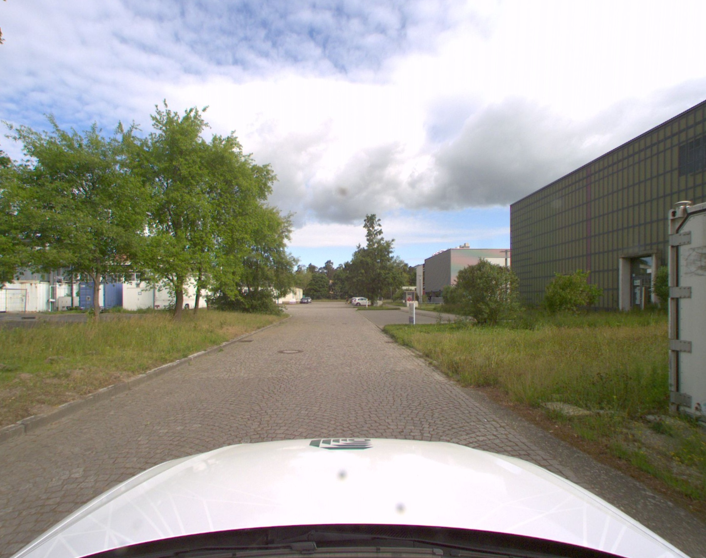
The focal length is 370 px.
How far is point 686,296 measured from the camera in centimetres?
467

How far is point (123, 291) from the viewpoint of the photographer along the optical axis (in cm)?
3443

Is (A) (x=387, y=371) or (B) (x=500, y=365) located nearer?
(B) (x=500, y=365)

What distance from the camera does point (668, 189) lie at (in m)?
20.3

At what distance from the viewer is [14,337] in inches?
362

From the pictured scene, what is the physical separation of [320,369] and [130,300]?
109ft

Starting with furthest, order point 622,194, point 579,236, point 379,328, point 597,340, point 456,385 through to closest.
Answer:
point 579,236 > point 622,194 > point 379,328 > point 597,340 > point 456,385

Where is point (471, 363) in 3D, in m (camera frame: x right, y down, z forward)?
(2.30, 1.65, 7.40)

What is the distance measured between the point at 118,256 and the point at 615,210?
89.5ft

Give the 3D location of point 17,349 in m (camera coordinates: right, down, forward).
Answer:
(-7.44, 1.55, 7.85)

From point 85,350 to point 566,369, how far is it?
385 inches

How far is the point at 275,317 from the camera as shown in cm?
2455

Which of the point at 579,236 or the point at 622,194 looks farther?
the point at 579,236

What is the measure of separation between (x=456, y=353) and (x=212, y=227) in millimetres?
13502

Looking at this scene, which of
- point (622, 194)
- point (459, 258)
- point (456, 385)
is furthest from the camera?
point (459, 258)

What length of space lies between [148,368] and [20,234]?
808 cm

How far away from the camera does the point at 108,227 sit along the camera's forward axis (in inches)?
511

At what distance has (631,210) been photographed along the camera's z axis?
74.5ft

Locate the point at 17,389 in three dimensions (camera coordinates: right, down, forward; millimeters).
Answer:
(-4947, 1610, 5193)

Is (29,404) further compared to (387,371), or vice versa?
(387,371)

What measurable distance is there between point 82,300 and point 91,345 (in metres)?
30.9

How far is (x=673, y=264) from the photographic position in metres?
4.84

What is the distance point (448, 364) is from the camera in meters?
7.90
